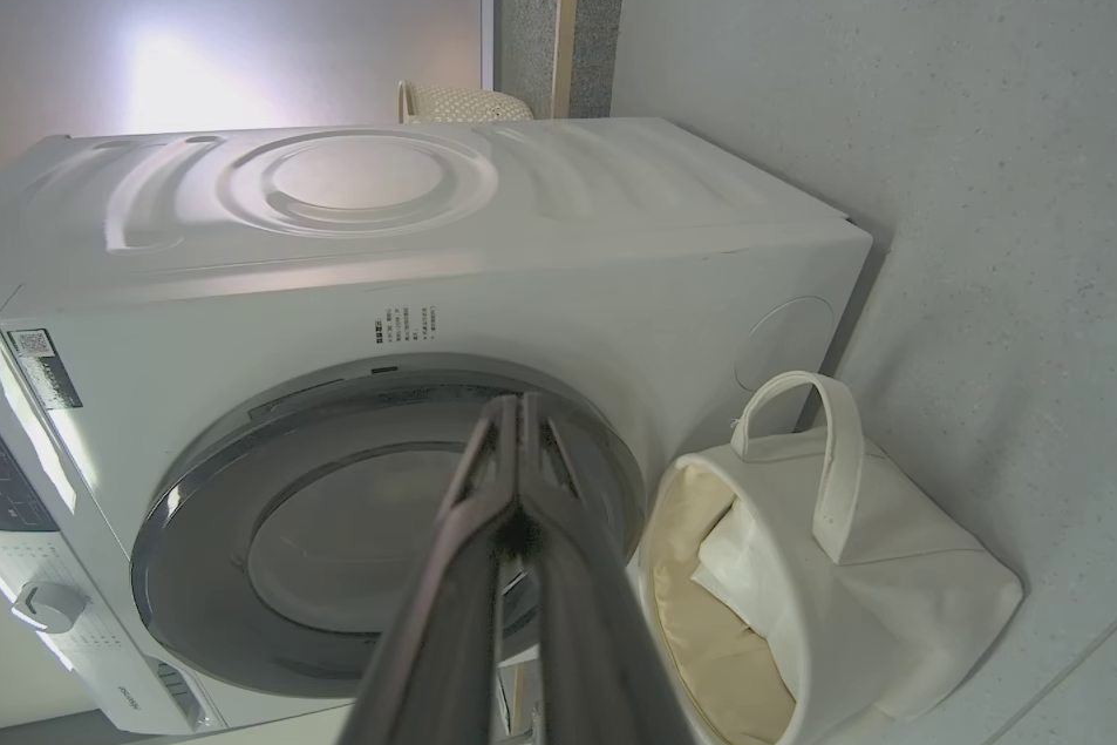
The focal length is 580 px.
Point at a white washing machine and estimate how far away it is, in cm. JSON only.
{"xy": [172, 357], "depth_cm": 36.7}
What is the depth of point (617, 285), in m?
0.431
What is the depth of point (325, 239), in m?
0.426
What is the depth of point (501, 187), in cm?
53.5
